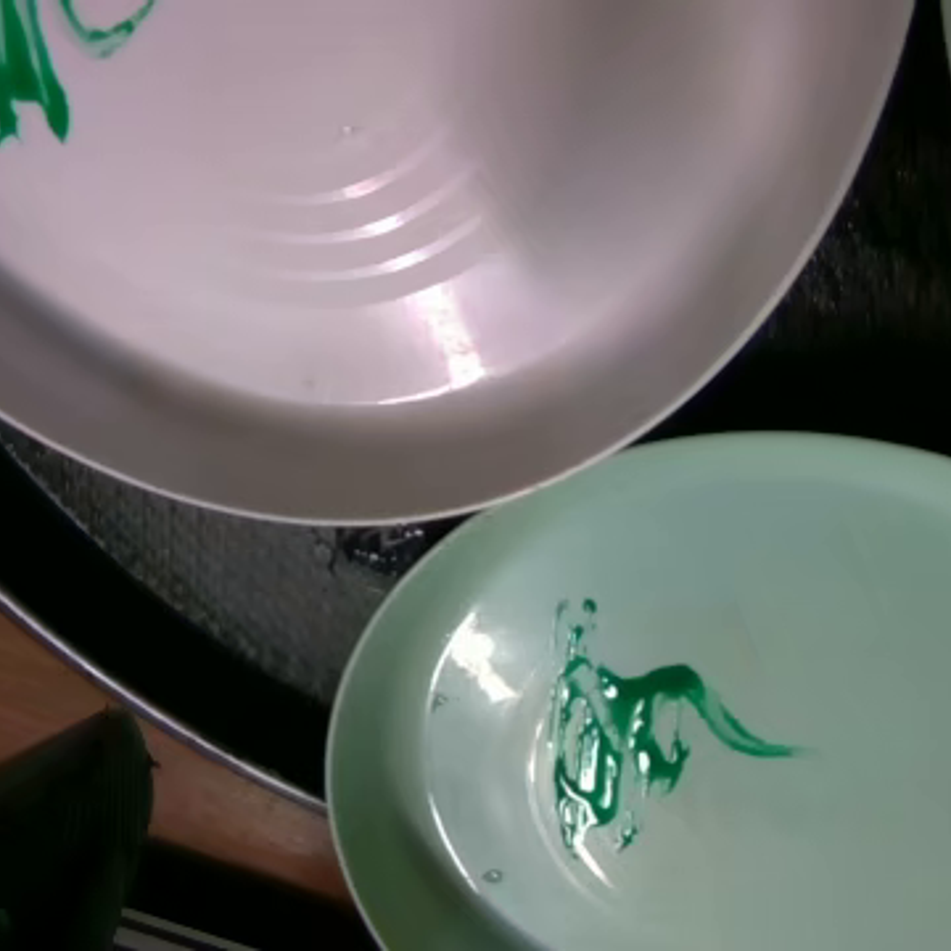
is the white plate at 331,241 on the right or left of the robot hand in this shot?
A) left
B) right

A

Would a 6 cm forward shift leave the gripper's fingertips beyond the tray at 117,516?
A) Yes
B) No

B

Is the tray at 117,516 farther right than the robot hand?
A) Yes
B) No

B

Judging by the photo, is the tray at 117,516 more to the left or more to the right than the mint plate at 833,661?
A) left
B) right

A

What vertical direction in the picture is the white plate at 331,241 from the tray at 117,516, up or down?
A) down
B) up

B

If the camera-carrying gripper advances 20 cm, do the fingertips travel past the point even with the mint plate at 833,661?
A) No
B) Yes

B

